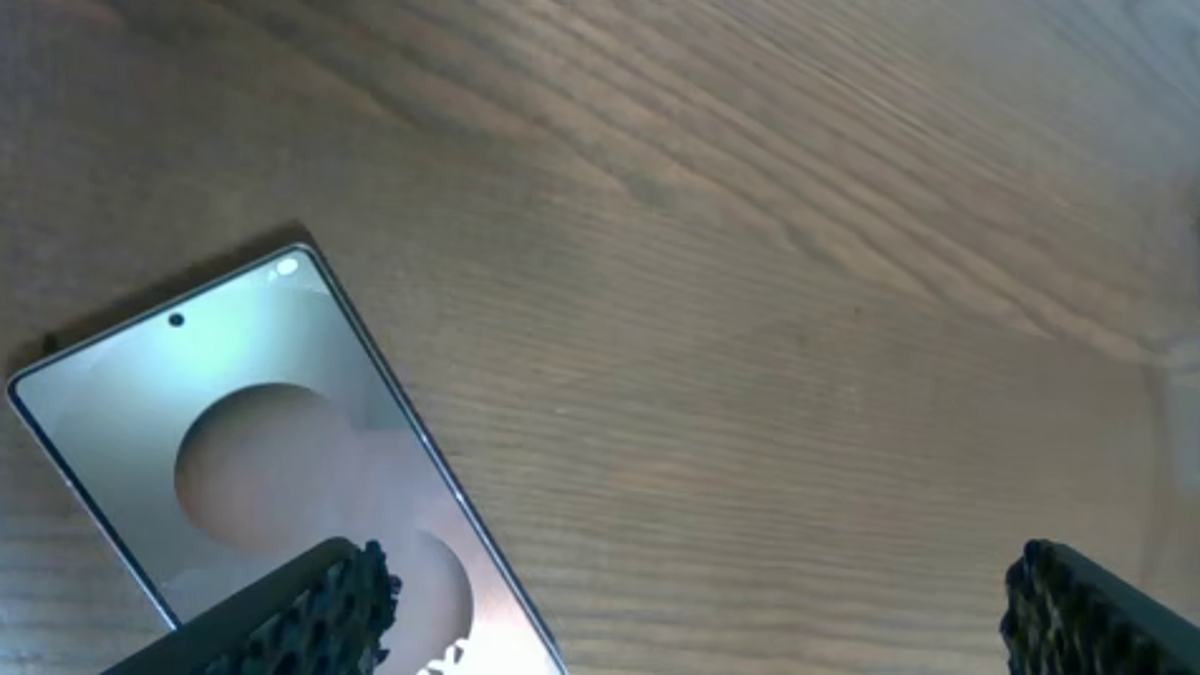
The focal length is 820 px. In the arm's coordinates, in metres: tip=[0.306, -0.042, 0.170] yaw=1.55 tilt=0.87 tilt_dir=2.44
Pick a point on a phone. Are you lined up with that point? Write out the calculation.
Phone: pixel (265, 472)
Where the gripper would land if lowered straight down: (325, 498)
Offset right in the image ≈ -0.016 m
Offset up in the image ≈ 0.008 m
Image right, in the arm's axes = (cos(yaw), sin(yaw)) = (cos(1.55), sin(1.55)) = (0.021, 1.000)
Image up, in the arm's axes = (-sin(yaw), cos(yaw)) = (-1.000, 0.021)
Move = offset right × image right + offset up × image up = -0.016 × (0.021, 1.000) + 0.008 × (-1.000, 0.021) = (-0.008, -0.016) m
Goal = tip + move = (0.306, -0.042) + (-0.008, -0.016) = (0.298, -0.058) m
Length of the move = √((-0.008)² + (-0.016)²) = 0.018 m
Lined up (within 0.02 m)? 0.018 < 0.02, so yes
